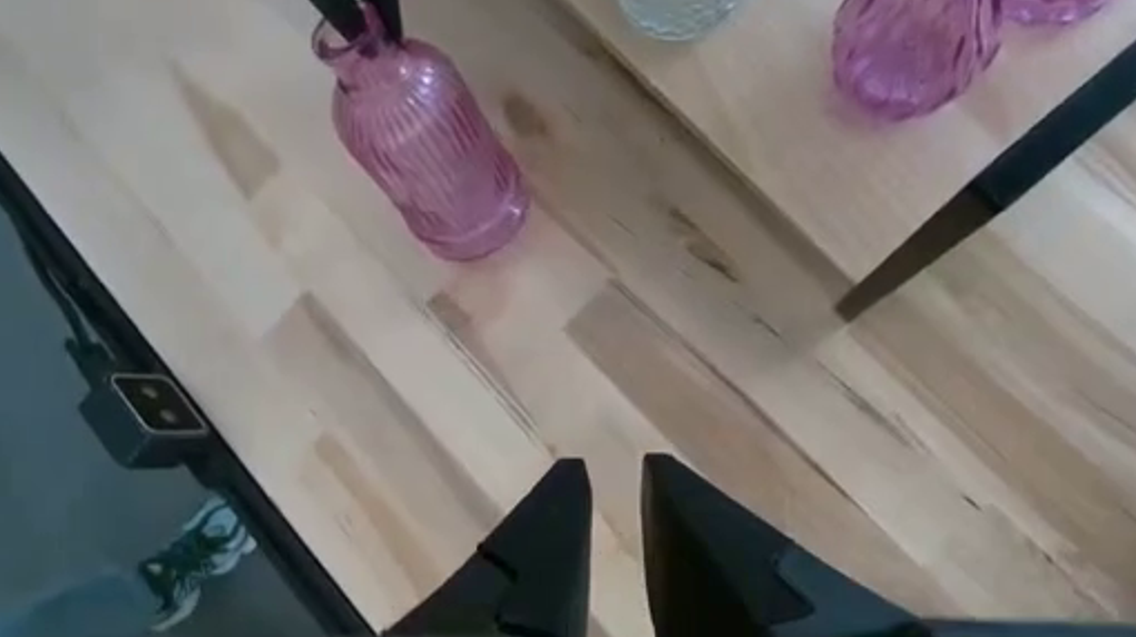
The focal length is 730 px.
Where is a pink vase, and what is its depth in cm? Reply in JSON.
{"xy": [413, 128], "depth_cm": 30.0}
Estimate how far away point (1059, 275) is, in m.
0.34
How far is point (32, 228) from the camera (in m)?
0.46
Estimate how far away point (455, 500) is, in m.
0.38
